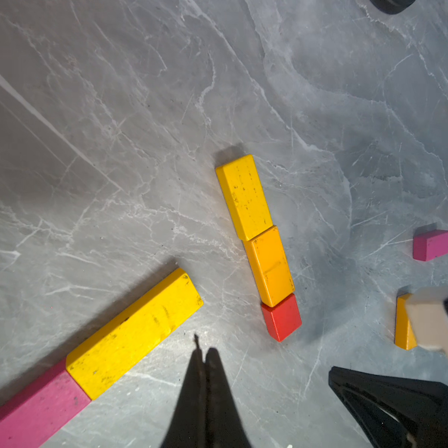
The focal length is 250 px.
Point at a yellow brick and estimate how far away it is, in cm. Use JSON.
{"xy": [101, 360], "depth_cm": 16.1}
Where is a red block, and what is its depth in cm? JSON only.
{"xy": [283, 319], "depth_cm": 22.6}
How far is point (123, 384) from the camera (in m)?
0.182
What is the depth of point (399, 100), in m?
0.299
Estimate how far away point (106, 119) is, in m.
0.165
